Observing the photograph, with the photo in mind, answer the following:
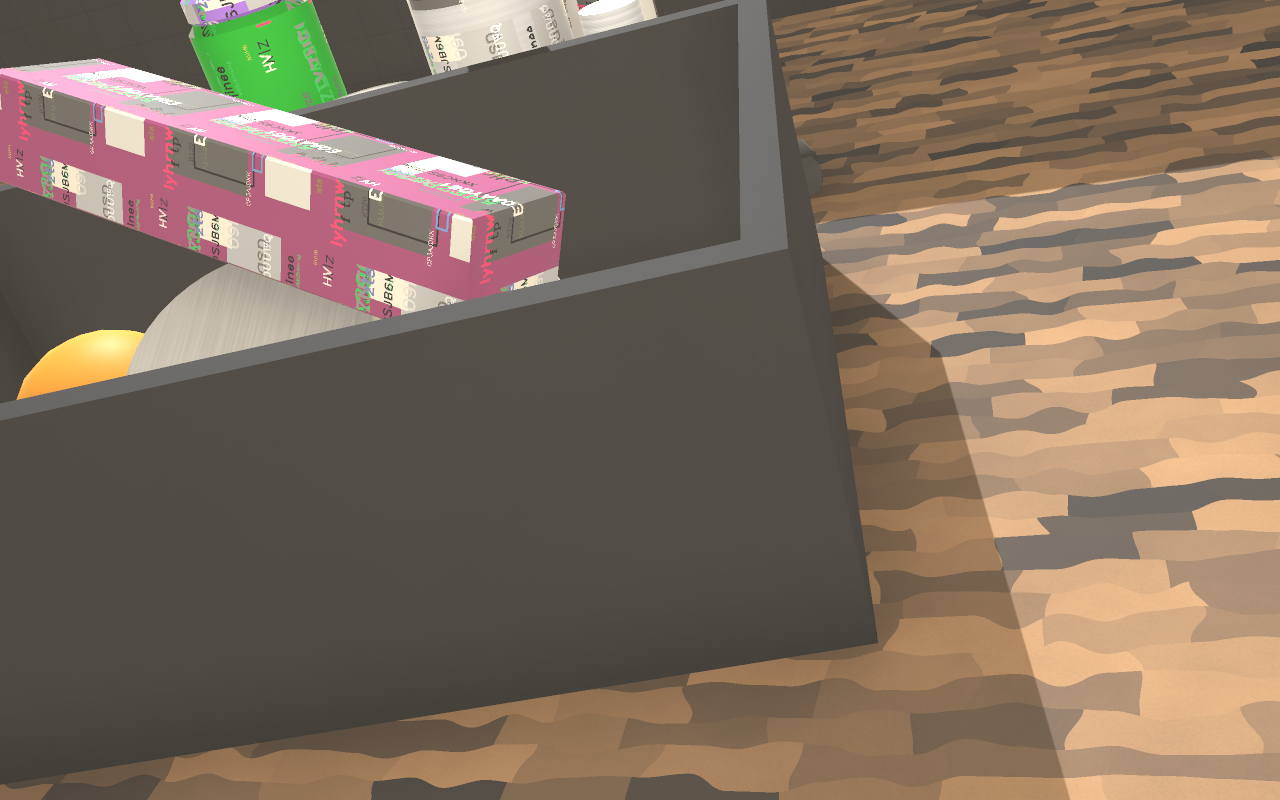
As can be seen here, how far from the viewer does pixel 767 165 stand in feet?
1.16

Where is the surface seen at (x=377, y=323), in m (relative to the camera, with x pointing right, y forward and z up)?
(-0.066, 0.330, 0.019)

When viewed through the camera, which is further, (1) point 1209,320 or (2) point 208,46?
(2) point 208,46

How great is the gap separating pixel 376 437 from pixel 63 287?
33.7 cm

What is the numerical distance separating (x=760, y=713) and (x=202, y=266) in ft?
1.20

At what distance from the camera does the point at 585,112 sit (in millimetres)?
546

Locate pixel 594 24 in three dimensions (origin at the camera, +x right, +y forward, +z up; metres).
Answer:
(-0.022, 0.622, 0.178)

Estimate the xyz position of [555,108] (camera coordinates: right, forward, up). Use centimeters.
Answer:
(-3.5, 54.6, 12.1)

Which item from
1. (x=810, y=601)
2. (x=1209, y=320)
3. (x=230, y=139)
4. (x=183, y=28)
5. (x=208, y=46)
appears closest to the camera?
(x=810, y=601)

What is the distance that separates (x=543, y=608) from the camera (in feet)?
1.18

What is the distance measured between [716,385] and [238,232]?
168 mm

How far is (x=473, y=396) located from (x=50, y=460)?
0.12 m

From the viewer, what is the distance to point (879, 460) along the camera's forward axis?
1.427 feet

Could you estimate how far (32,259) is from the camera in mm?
596

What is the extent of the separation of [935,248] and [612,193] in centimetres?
14.0

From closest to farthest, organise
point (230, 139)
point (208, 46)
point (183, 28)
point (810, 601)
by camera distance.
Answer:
point (810, 601)
point (230, 139)
point (208, 46)
point (183, 28)

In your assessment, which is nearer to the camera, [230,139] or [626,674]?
[626,674]

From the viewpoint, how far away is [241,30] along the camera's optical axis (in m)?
0.73

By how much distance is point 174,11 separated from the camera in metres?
1.11

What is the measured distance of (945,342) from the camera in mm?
491

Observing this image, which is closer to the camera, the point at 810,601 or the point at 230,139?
the point at 810,601

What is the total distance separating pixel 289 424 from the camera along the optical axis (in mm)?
336

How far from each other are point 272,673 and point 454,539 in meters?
0.07
